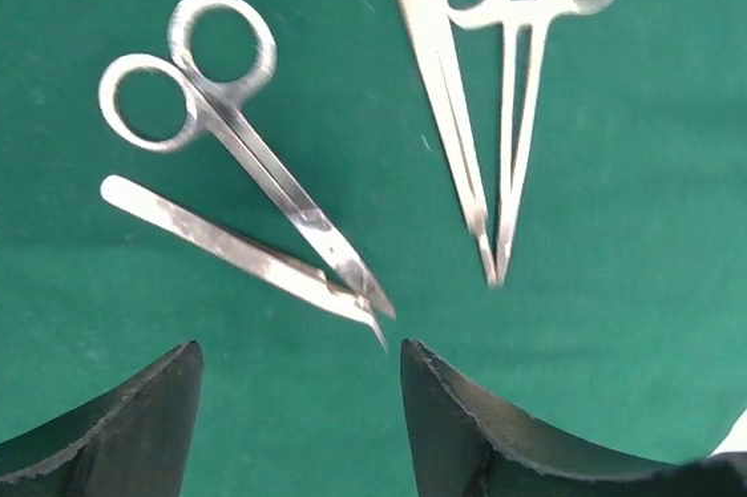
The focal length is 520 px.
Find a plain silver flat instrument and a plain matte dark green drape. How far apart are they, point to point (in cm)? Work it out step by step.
Plain silver flat instrument: at (217, 242), depth ~ 18.1 cm
Plain matte dark green drape: at (17, 273), depth ~ 17.4 cm
Offset across the image ~ 6.7 cm
Depth offset = 18.1 - 17.4 = 0.7 cm
Total distance = sqrt(offset across the image**2 + depth offset**2) = sqrt(6.7**2 + 0.7**2) = 6.7 cm
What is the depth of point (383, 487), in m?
0.275
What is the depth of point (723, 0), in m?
0.167
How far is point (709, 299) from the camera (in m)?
0.243
